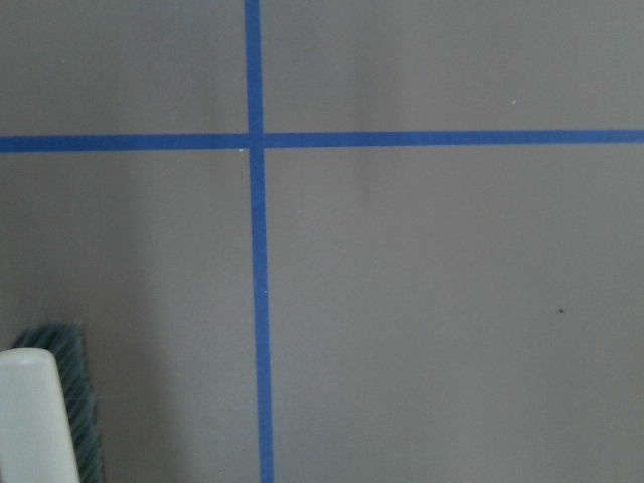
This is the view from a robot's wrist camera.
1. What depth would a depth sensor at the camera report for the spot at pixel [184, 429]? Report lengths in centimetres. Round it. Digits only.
32
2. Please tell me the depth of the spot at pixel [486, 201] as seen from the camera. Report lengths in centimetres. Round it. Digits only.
34
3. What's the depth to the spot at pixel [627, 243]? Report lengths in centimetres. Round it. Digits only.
36
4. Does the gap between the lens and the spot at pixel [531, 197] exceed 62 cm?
Nope.
